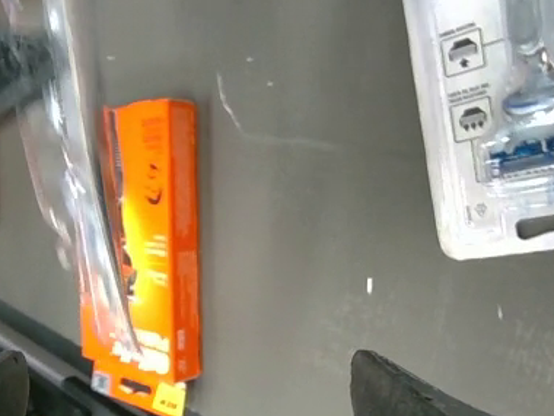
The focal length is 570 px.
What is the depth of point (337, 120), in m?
0.287
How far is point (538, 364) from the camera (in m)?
0.235
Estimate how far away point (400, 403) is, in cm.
11.4
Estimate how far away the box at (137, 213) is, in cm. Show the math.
True size: about 20.3 cm
Edge pixels: (135, 103), (142, 408)
Size in pixels = sqrt((142 - 135)^2 + (408 - 103)^2) = 305 px
Distance from the camera = focal length * true size / size in pixels = 570 * 20.3 / 305 = 37.9 cm
